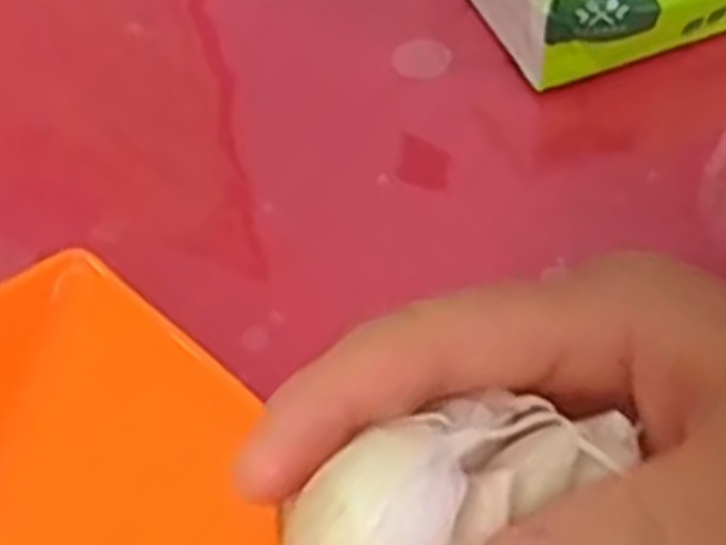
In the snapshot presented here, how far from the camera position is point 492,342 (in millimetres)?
184

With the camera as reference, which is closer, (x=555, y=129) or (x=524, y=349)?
(x=524, y=349)

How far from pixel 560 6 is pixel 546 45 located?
0.014m

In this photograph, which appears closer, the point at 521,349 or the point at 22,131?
the point at 521,349

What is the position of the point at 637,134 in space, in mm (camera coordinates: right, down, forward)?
(87, -43, 359)

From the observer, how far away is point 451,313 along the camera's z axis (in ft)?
0.604

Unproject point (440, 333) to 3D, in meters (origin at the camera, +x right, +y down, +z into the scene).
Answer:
(0.012, 0.010, 0.184)

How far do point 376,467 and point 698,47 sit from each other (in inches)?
9.88

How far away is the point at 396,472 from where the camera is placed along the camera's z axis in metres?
0.167

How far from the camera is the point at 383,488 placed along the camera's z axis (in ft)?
0.544

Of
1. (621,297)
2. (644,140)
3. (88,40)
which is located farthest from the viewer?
(88,40)

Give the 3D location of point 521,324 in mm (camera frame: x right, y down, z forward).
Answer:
(25, 8, 185)

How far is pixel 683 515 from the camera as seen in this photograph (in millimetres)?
170

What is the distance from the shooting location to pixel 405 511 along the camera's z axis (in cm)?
16.6

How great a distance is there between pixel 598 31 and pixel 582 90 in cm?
2.8

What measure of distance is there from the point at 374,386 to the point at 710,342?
2.15 inches

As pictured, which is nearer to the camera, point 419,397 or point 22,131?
point 419,397

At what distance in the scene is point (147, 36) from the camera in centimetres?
39.5

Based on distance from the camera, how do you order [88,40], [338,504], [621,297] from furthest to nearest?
1. [88,40]
2. [621,297]
3. [338,504]

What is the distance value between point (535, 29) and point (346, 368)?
0.198 meters

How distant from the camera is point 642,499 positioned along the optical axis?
17.1 cm

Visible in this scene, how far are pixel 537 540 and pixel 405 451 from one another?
0.024m

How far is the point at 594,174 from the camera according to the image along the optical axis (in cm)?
35.8
